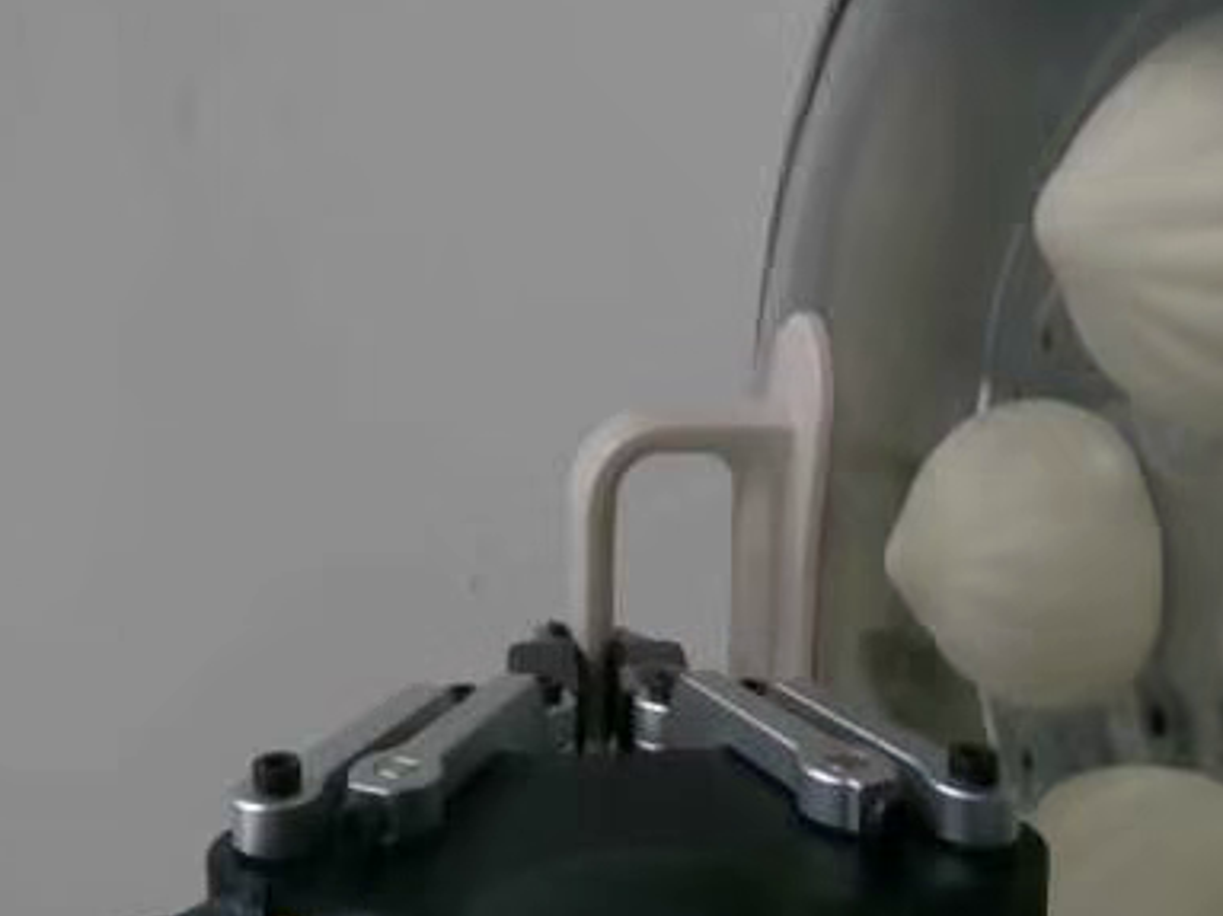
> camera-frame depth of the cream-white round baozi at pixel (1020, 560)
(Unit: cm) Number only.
24.6
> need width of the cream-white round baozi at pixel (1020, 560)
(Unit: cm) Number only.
6.1
